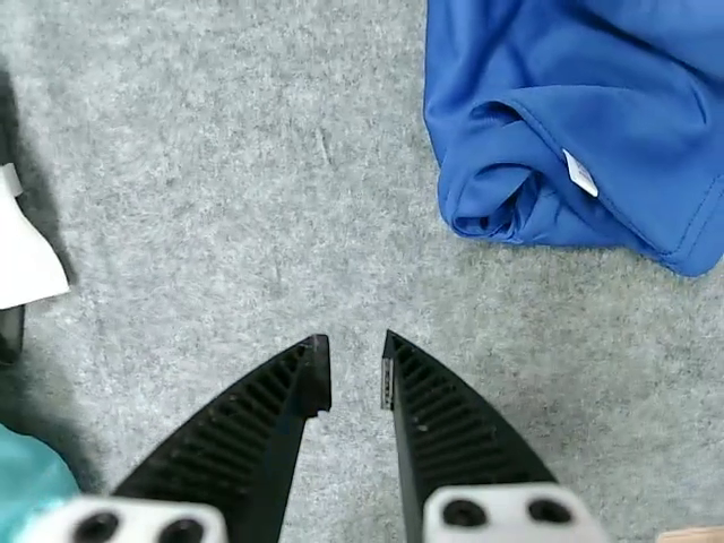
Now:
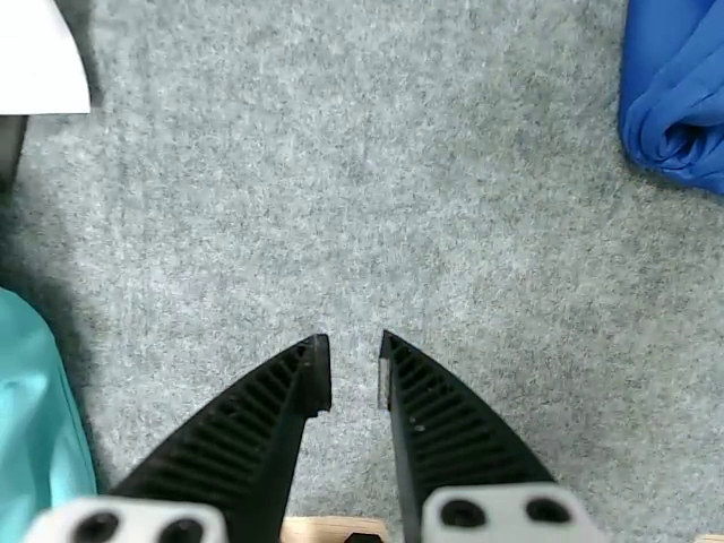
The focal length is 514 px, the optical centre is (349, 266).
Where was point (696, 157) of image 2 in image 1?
[516, 229]
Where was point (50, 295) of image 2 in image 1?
[60, 432]
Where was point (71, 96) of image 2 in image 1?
[52, 281]
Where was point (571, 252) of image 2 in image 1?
[461, 313]
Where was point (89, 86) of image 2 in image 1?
[65, 269]
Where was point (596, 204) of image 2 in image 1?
[468, 272]
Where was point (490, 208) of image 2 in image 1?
[386, 293]
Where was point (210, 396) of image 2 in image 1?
hidden
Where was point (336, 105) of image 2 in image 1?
[249, 243]
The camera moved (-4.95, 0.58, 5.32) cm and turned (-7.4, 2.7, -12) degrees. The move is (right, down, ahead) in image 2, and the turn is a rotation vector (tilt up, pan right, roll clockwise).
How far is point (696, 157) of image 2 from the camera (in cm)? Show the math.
Match in image 1: (516, 229)
Lens distortion: small
Corrected for the turn = (516, 229) rotated by (7.4, -2.7, 12) degrees = (503, 196)
Parallax in x = 503 - 696 = -193 px
Pixels from centre = 503 - 349 = 154 px
Depth = (focal length × move right - pixels from centre × move ahead) / parallax = (514 × (-4.95) - 154 × 5.32) / (-193) = (-2544.3 - 819.28) / (-193) = -3363.58 / (-193) = 17.4 cm
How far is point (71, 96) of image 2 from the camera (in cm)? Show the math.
Match in image 1: (52, 281)
Lens distortion: small
Corrected for the turn = (52, 281) rotated by (7.4, -2.7, 12) degrees = (25, 147)
Parallax in y = 147 - 96 = 51 px
Pixels from centre = 147 - 266 = -119 px
Depth = (focal length × move down - pixels from centre × move ahead) / parallax = (514 × 0.58 - (-119) × 5.32) / 51 = (298.12 - (-633.08)) / 51 = 931.2 / 51 = 18.3 cm
